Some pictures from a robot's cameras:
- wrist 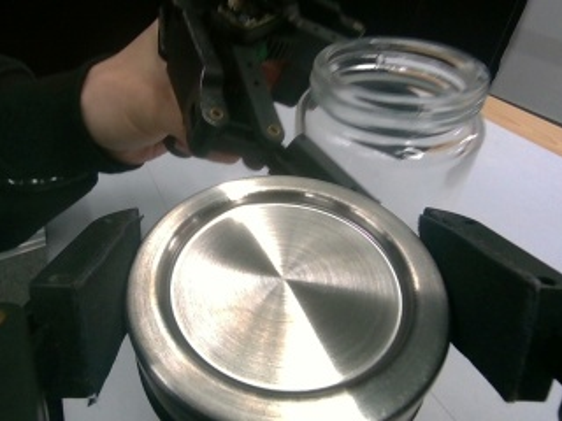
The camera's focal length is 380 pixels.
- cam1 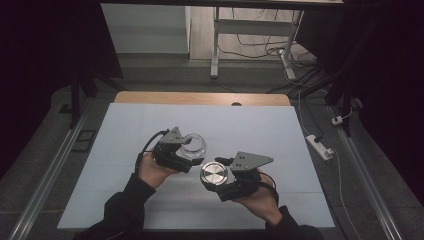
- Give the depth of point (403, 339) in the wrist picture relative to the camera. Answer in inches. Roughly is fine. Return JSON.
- {"answer_in": 3}
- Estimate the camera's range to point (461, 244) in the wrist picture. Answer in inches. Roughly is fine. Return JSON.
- {"answer_in": 3}
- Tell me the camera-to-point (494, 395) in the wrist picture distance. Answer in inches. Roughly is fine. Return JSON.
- {"answer_in": 9}
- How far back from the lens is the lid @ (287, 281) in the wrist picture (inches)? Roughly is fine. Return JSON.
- {"answer_in": 3}
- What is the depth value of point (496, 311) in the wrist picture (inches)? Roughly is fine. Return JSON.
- {"answer_in": 3}
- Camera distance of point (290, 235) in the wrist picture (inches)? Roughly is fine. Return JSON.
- {"answer_in": 3}
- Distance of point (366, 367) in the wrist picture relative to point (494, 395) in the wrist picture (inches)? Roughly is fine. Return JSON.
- {"answer_in": 9}
